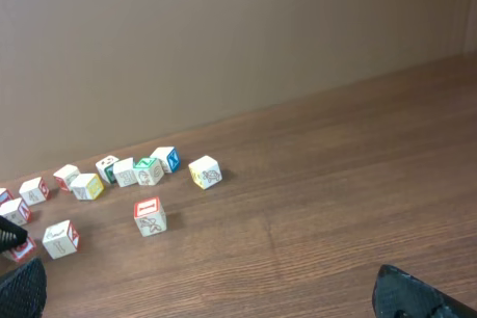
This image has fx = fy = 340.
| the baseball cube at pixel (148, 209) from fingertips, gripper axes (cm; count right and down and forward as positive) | [-7, 15, 26] |
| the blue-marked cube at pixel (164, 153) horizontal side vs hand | left |
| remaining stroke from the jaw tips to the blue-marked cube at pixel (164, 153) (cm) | 39 |
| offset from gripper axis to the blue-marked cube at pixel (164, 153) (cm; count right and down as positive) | [-7, 13] |
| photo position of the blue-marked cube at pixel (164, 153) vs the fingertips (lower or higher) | higher |
